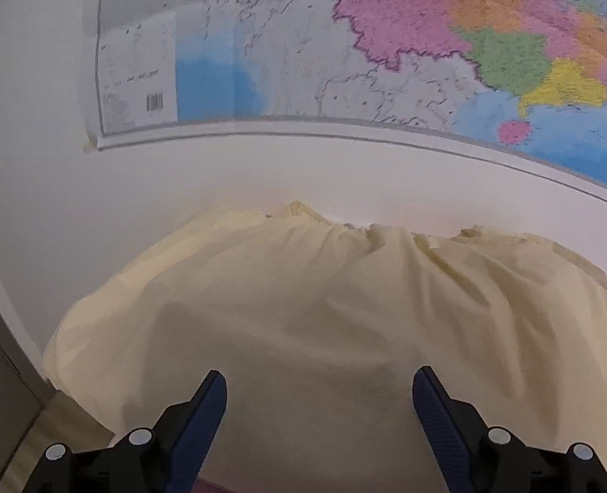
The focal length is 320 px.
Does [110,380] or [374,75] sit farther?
[374,75]

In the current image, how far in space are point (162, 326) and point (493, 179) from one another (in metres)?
0.317

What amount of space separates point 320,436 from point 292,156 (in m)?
0.271

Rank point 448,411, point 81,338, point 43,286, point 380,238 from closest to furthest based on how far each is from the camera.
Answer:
1. point 448,411
2. point 81,338
3. point 380,238
4. point 43,286

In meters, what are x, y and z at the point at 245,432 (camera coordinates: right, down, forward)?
(-0.025, 0.077, 0.115)

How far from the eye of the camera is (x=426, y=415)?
0.090 metres

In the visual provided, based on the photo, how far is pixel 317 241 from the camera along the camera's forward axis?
25.2 centimetres

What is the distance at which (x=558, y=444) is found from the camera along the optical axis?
0.083m

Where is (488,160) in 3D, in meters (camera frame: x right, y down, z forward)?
(0.181, -0.092, 0.270)

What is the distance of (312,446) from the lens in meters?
0.106

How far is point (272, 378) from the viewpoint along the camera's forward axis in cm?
12.9

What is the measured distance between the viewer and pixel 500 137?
25.6 centimetres

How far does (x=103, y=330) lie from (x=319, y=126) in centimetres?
25.9

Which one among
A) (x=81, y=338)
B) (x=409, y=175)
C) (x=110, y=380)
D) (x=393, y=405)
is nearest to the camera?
(x=393, y=405)

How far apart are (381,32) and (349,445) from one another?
0.318 meters

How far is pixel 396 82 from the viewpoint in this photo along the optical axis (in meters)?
0.263

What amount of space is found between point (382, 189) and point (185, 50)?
26.9 cm

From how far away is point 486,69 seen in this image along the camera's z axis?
0.756 feet

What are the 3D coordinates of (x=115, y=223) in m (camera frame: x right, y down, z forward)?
(-0.283, -0.044, 0.419)

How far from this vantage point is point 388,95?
0.888ft

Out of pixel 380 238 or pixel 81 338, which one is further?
pixel 380 238

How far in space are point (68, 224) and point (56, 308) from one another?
0.945 ft
